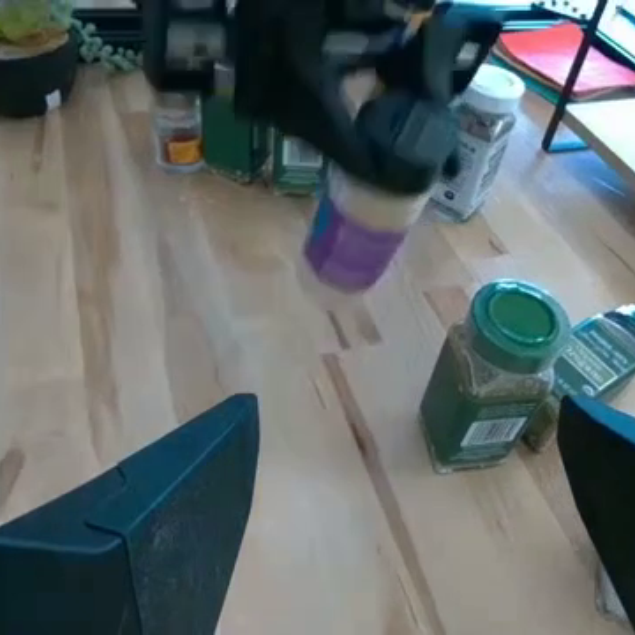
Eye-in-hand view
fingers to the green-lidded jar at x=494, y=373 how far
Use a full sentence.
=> The separation between the fingertips and the green-lidded jar at x=494, y=373 measures 14.8 cm.
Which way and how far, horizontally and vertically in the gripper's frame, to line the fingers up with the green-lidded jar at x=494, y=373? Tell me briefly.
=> You'd move 4.9 cm to the right and 5.3 cm down.
